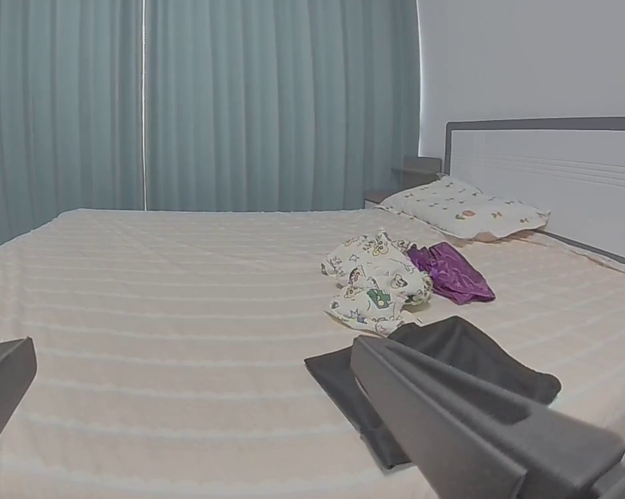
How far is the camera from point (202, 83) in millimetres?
1697

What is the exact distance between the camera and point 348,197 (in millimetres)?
2176

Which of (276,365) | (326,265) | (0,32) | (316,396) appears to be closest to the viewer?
(316,396)

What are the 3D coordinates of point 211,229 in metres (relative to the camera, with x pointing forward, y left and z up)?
(1.329, 0.390, 0.074)

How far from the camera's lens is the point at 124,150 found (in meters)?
1.663

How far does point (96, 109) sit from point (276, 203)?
3.897 feet

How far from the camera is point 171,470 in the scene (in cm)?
34.3

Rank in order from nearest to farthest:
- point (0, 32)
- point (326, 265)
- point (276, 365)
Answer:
point (276, 365) → point (326, 265) → point (0, 32)

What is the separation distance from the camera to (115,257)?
90.0 centimetres

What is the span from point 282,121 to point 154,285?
1.408 metres

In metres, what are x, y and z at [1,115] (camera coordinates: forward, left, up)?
(1.353, 1.770, 0.731)

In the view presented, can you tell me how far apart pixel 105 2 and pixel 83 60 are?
1.226 feet

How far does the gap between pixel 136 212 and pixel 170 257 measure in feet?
2.263

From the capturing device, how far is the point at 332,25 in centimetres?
182.2

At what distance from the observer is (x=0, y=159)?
143.1cm

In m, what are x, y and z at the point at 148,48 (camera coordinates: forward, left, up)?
(1.536, 0.848, 1.101)

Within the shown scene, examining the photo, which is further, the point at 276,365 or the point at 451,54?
the point at 451,54

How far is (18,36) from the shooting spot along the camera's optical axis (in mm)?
1240

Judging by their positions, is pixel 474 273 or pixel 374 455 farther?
pixel 474 273

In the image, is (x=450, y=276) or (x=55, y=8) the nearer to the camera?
(x=450, y=276)

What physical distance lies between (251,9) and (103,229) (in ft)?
4.816

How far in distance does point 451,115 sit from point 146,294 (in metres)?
1.833

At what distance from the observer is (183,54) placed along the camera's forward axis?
161.1 cm
